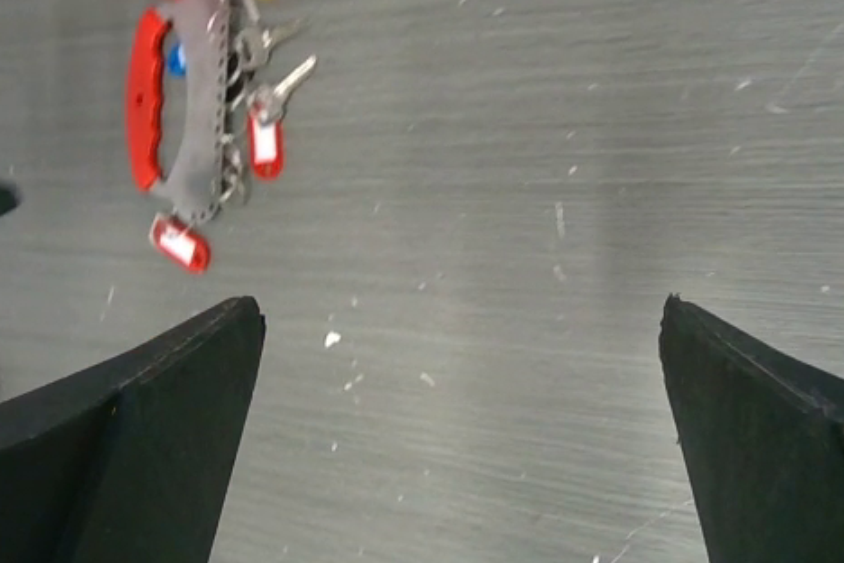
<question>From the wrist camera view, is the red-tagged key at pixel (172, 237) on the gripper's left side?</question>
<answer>yes</answer>
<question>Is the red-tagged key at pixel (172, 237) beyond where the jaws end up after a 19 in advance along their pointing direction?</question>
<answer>no</answer>
